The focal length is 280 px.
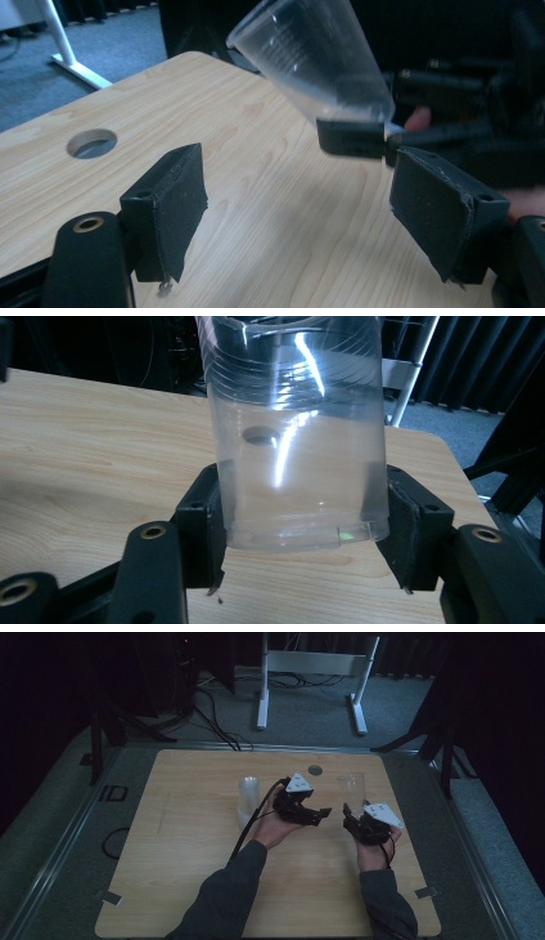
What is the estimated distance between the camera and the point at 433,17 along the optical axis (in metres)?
0.88

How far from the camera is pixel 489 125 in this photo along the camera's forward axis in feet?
0.45

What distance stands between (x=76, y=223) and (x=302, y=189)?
24.2 cm

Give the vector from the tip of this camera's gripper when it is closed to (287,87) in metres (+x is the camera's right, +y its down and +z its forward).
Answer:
(-0.002, -0.043, 0.041)

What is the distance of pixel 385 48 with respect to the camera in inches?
39.38

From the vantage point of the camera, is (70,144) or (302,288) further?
(70,144)

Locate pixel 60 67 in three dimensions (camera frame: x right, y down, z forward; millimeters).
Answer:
(-1104, -455, 1450)

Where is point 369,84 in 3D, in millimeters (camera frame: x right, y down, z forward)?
(56, -40, 159)

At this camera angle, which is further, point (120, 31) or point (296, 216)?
point (120, 31)

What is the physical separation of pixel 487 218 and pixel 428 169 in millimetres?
20

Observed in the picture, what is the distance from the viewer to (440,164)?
83 mm

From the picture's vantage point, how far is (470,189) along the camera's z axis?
0.07 m

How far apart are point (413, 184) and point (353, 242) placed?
18.4 centimetres

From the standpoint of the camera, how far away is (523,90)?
14.6cm

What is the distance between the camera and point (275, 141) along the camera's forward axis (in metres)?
0.34

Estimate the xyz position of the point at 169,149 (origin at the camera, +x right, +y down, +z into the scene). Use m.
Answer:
(-0.115, -0.005, 0.312)

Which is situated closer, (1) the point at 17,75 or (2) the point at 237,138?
(2) the point at 237,138

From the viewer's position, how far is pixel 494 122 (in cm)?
14.0

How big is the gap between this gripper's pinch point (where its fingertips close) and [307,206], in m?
0.17

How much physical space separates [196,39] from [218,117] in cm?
110.1

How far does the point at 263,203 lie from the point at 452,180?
0.21m

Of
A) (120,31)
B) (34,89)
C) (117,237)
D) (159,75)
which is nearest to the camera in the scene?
(117,237)

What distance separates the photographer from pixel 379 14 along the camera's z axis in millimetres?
963

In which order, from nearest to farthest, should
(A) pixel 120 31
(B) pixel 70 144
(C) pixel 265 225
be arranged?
(C) pixel 265 225, (B) pixel 70 144, (A) pixel 120 31

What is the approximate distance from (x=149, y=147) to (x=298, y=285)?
215 millimetres

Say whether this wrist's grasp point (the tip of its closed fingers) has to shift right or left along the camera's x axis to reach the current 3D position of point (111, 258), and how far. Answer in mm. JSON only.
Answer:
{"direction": "left", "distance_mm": 43}

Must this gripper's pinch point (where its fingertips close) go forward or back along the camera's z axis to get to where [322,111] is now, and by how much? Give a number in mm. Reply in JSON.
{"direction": "forward", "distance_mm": 53}
